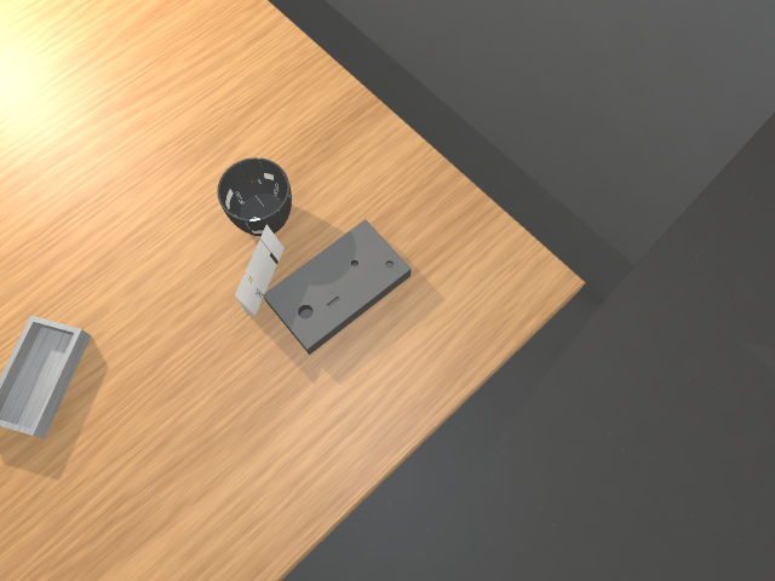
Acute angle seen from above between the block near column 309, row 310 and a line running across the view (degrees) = 40°
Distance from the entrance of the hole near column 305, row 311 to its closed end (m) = 0.013m
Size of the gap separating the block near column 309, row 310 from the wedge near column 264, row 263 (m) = 0.005m
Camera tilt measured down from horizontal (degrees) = 69°
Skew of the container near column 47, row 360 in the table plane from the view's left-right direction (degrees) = 75°
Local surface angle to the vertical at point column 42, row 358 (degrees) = 90°
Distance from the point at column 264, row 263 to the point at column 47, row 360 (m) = 0.228m
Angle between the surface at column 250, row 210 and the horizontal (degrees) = 0°
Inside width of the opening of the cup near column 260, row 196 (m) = 0.066m
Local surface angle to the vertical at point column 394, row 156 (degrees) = 90°
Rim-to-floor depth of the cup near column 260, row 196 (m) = 0.053m
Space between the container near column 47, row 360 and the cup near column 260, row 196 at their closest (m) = 0.175m
